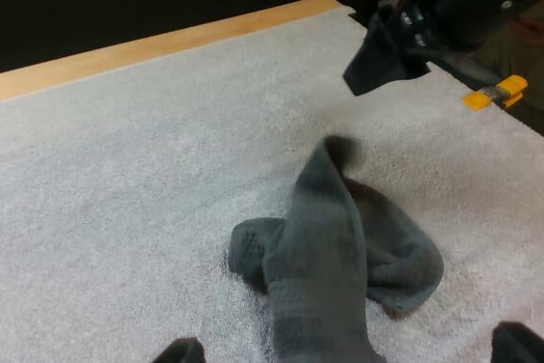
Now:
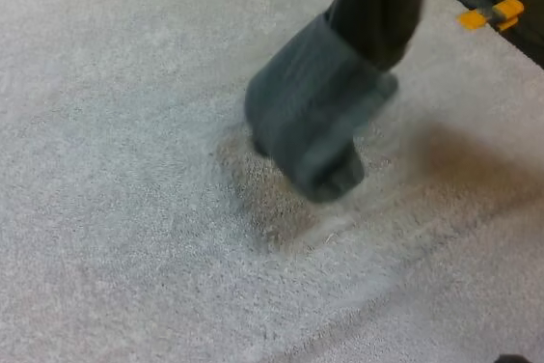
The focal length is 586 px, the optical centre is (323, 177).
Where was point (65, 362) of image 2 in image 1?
out of view
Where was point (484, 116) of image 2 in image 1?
[498, 194]
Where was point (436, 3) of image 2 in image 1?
[441, 87]
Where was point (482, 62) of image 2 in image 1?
[491, 140]
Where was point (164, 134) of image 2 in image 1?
[190, 237]
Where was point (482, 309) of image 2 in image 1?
out of view
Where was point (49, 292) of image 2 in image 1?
out of view
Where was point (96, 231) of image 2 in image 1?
[129, 339]
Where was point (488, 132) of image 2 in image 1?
[503, 210]
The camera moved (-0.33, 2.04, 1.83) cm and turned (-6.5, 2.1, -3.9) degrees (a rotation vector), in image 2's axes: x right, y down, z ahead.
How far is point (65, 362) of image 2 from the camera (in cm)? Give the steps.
Match in image 1: out of view, so can't triangulate
Depth ≈ 36.3 cm
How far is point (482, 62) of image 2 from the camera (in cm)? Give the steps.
Match in image 1: (491, 140)
Lens distortion: small
Corrected for the turn = (491, 140) rotated by (6.5, -2.1, 3.9) degrees = (474, 84)
Shift in y = 84 − 62 = 22 px
Pixels from centre = 84 − 177 = -93 px
Depth = (focal length × move down − pixels from centre × move ahead) / shift = (586 × 2.04 − (-93) × 1.83) / 22 = (1195.44 − (-170.19)) / 22 = 1365.63 / 22 = 62.1 cm
